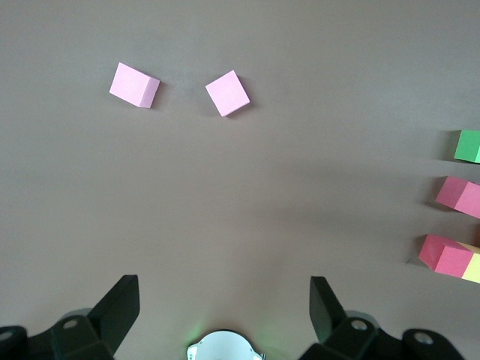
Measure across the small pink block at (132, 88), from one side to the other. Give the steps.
Physical size ≈ 5.9 cm
Opposite edges: (127, 101), (140, 72)
Size in the image = √((140 − 127)² + (101 − 72)²) = 32 px
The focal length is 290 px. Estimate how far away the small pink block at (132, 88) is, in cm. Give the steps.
Distance = focal length × physical size / size in the image = 290 × 5.9 / 32 = 53.5 cm
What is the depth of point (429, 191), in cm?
62.2
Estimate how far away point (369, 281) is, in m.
0.67
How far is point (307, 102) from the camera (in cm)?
59.2
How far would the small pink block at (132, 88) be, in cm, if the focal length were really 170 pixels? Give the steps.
Distance = focal length × physical size / size in the image = 170 × 5.9 / 32 = 31.3 cm
